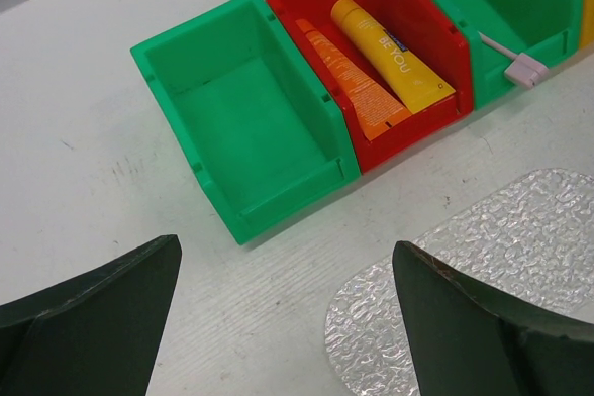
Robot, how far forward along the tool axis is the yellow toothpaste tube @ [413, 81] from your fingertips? About 223 millimeters, forward only.
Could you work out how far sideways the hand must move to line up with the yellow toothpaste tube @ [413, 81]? It comes to 103 millimeters to the right.
